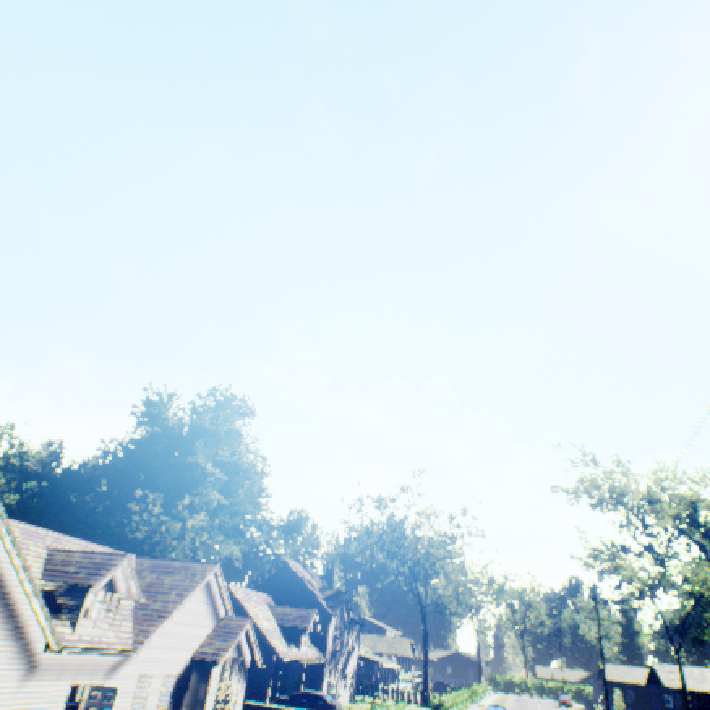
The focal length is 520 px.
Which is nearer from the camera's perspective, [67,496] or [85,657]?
[85,657]

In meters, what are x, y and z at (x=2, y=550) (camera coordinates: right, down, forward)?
(-11.75, 6.63, 17.17)

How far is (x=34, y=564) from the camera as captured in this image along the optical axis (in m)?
21.6

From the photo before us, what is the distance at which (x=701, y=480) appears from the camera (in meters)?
33.3

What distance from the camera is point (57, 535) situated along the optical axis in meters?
25.1

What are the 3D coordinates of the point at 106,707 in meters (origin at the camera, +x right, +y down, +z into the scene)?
(-9.68, 13.84, 20.06)

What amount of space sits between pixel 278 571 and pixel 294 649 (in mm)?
10660

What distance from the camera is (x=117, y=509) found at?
63.0m

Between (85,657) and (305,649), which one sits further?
(305,649)

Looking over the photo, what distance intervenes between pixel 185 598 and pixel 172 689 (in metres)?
4.19

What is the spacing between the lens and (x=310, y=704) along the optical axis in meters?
35.9

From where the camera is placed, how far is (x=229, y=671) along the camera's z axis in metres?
29.9

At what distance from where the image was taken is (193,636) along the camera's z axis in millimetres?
26972

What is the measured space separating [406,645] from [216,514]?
3341 cm

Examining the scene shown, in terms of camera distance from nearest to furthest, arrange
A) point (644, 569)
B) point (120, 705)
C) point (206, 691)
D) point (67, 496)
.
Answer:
point (120, 705), point (206, 691), point (644, 569), point (67, 496)

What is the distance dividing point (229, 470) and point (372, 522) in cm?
2766

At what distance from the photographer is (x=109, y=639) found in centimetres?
2154

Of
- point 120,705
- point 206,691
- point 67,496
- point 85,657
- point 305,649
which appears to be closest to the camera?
point 85,657

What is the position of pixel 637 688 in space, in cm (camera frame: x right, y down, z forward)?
(4205, 5017, 7750)

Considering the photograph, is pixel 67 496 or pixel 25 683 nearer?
pixel 25 683

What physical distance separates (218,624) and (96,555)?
385 inches

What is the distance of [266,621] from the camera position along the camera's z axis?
130 ft

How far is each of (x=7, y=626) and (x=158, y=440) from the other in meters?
64.0
